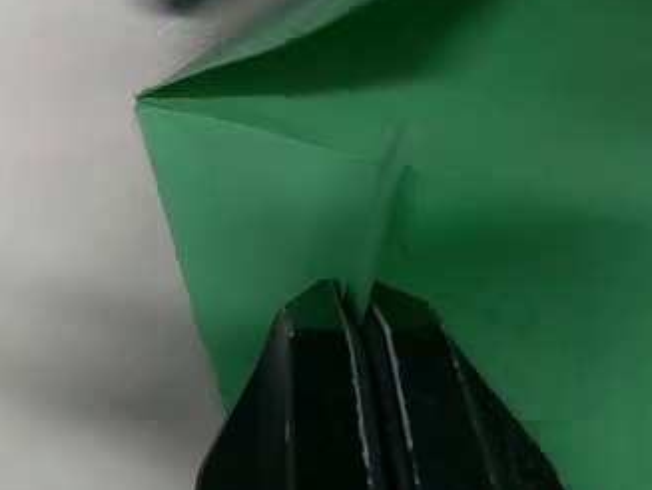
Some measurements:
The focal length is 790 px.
Give the depth of the spot at pixel (42,168) relative to the camera. A rough figure will do.
=> The camera is 0.14 metres from the spot at pixel (42,168).
Which is closer to the camera if you compare the spot at pixel (180,182) and the spot at pixel (609,435)?
=> The spot at pixel (609,435) is the nearer one.
How far is the spot at pixel (42,168) to the spot at pixel (14,210)? A rough figure will do.
=> About 0.01 metres apart.
Which would the camera see as farther away: the spot at pixel (379,208) or the spot at pixel (222,483)?
=> I'd go with the spot at pixel (379,208).
how far away is the spot at pixel (232,255) from the camera in this shot
A rough figure will do.
=> 0.11 metres, roughly.
How far apart are the spot at pixel (180,182) and the spot at pixel (379,208) in real space, point to point? A rough figure will do.
=> Best guess: 0.03 metres.
What's the as-the-crow-flies distance from the spot at pixel (222,483) to the spot at pixel (232,255)? A rough figure will do.
=> Just about 0.05 metres.
does the spot at pixel (14,210) sit further than 0.1 metres away from the lens
=> Yes.
